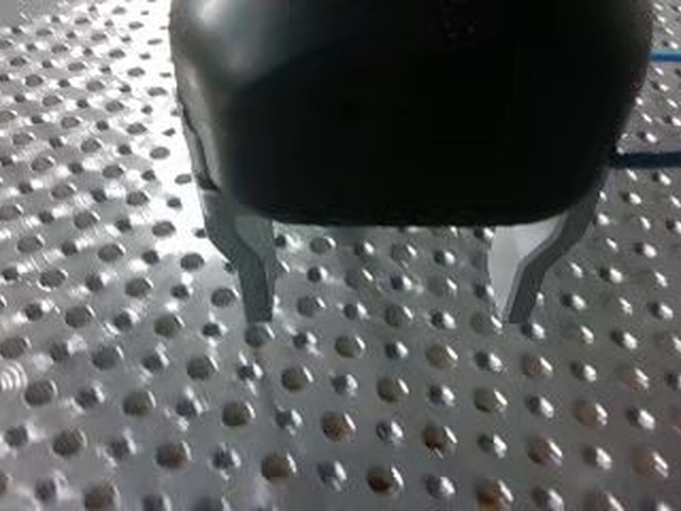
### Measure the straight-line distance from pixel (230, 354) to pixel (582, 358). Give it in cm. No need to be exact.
About 11 centimetres, straight-line.

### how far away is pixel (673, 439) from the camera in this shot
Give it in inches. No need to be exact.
I'd say 7 inches.

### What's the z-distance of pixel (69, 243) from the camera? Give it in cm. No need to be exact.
23 centimetres or so.

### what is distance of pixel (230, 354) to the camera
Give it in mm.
About 195 millimetres.

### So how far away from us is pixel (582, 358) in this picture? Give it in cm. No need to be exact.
20 centimetres or so.

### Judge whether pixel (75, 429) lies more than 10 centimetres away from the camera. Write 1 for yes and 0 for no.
1

